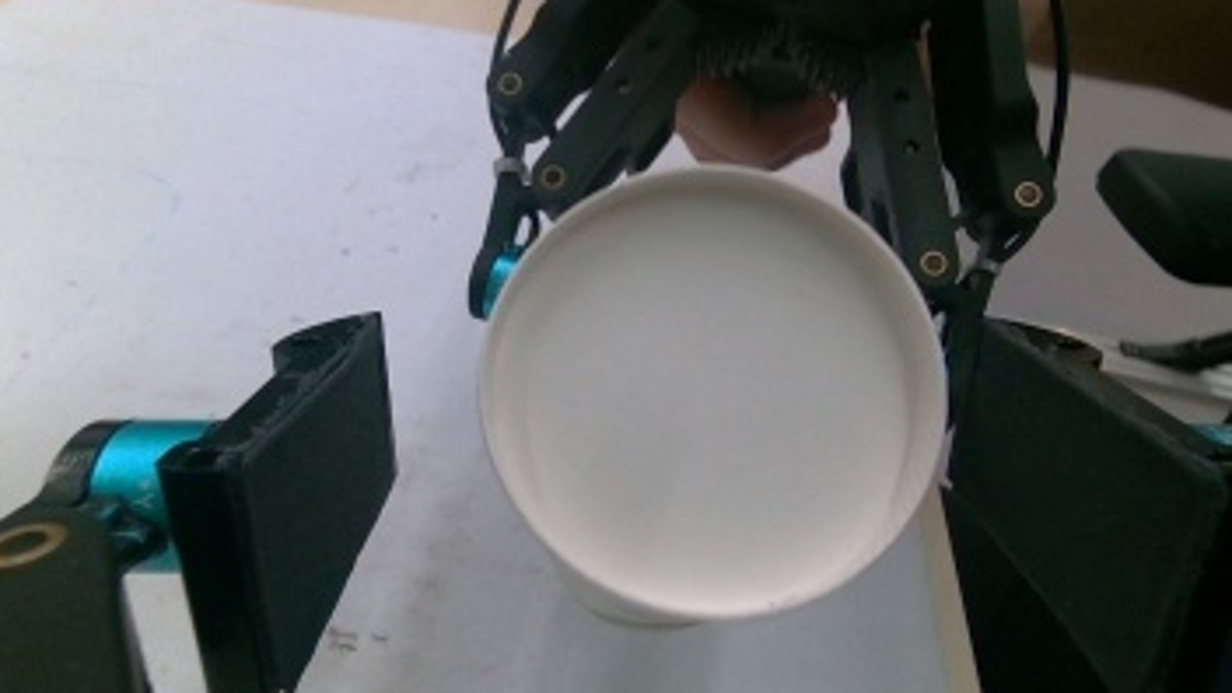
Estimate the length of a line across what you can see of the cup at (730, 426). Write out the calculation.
True size ≈ 5.5 cm
Endpoints: (613, 191), (814, 595)
Size in the image = √((814 - 613)² + (595 - 191)²) = 451 px
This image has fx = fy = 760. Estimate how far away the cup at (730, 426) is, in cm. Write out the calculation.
Distance = focal length · true size / size in the image = 760 · 5.5 / 451 = 9.3 cm
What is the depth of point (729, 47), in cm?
16.1
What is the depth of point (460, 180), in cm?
35.6
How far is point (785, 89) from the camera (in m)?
0.194
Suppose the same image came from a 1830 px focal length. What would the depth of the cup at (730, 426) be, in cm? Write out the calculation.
Distance = focal length · true size / size in the image = 1830 · 5.5 / 451 = 22.3 cm
